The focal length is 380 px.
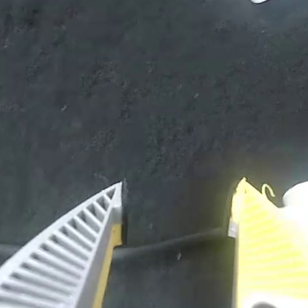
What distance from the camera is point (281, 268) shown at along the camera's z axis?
0.281ft

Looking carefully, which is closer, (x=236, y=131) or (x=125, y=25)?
(x=236, y=131)

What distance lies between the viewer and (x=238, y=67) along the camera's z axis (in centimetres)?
20.4

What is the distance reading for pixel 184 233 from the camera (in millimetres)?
177

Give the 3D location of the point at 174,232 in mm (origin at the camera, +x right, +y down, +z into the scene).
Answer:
(9, 36, 177)

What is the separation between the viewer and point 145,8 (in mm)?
219

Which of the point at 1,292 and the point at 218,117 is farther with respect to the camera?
the point at 218,117

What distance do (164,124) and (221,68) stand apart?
0.149 ft

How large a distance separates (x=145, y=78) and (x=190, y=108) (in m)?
0.030

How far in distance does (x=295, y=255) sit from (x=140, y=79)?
5.44 inches

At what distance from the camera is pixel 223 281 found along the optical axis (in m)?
0.169

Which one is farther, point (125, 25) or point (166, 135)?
point (125, 25)

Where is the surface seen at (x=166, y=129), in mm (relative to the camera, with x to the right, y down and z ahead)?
(7, -13, 194)

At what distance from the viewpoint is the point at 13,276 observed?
82 mm

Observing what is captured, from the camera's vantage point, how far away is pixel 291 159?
186mm

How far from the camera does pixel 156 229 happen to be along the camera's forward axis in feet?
0.583

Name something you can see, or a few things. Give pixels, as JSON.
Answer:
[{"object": "thin black cord", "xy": [172, 245]}]

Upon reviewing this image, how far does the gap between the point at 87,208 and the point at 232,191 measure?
0.095 m
